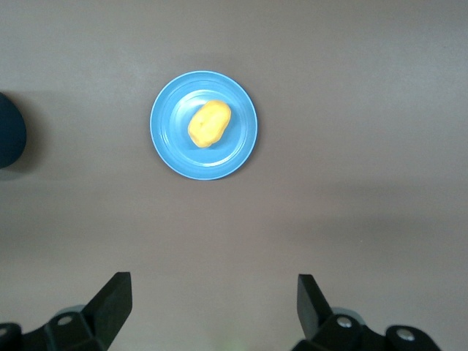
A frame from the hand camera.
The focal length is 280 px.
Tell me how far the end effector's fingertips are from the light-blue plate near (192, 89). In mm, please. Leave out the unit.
428
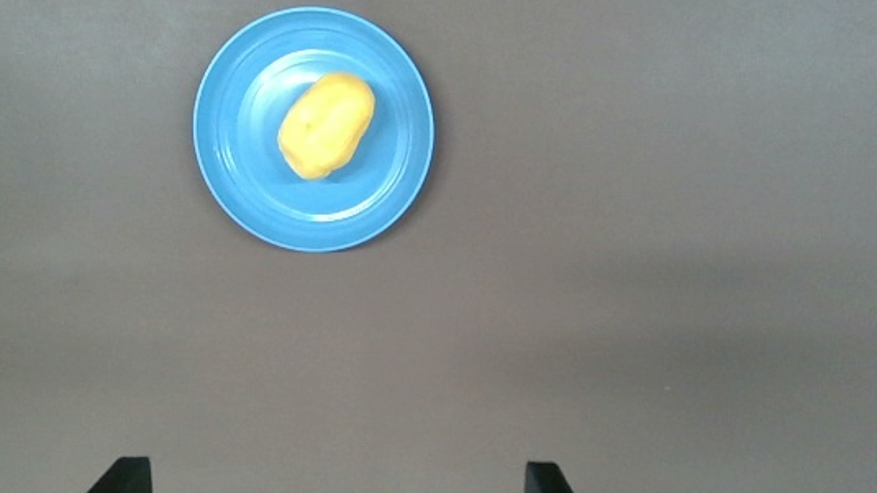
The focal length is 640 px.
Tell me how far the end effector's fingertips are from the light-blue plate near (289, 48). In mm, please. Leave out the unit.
429
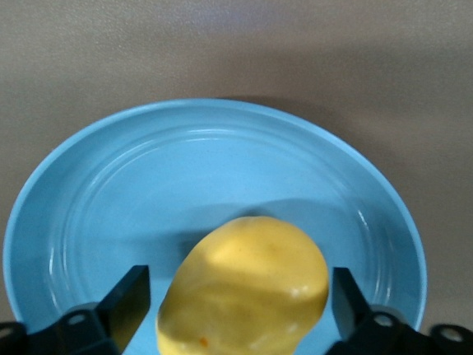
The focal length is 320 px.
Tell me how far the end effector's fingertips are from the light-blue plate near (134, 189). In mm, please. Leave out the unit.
70
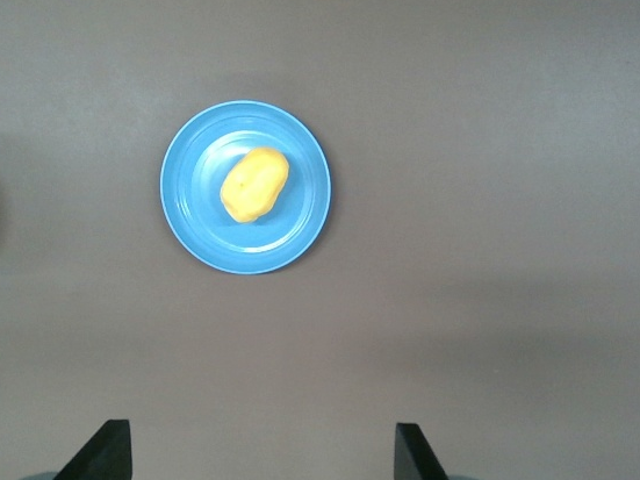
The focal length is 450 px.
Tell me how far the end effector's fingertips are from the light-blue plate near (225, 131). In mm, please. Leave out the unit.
429
